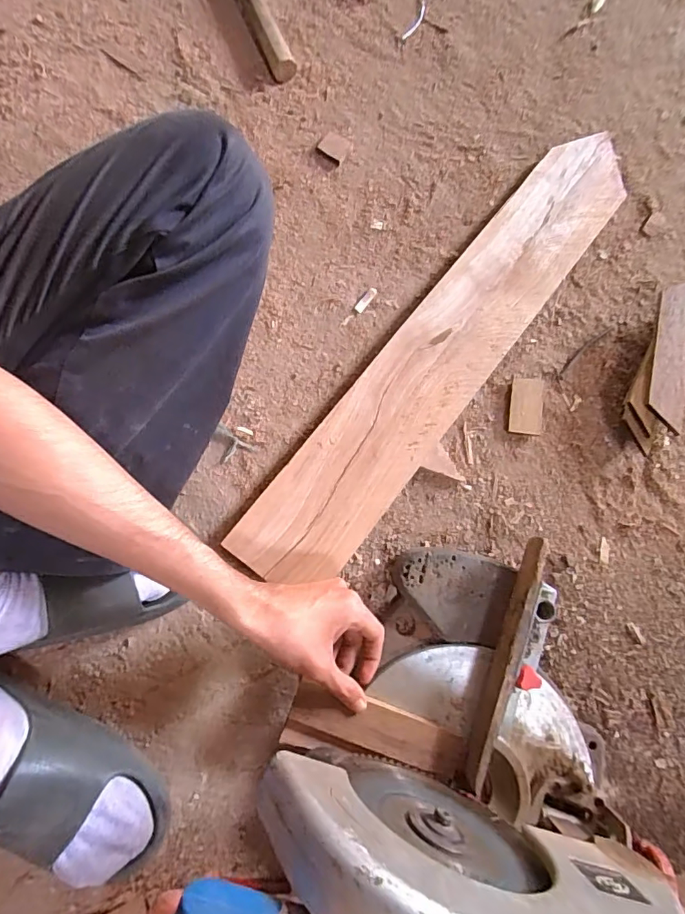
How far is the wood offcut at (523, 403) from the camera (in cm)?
51.6
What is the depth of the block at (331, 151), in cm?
58.9
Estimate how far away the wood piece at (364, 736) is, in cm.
41.2
